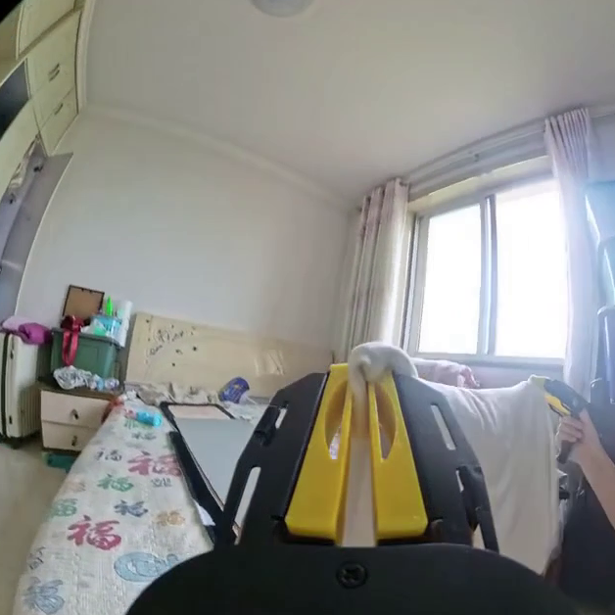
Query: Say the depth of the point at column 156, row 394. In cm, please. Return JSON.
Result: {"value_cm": 248.3}
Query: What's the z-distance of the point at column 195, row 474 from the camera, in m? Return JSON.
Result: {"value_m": 0.999}
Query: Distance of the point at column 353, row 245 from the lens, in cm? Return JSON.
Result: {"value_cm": 465.6}
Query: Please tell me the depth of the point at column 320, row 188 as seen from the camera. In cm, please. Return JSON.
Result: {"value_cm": 478.1}
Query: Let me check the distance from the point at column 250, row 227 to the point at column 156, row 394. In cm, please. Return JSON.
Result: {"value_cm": 269.7}
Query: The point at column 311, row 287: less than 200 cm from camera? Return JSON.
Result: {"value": false}
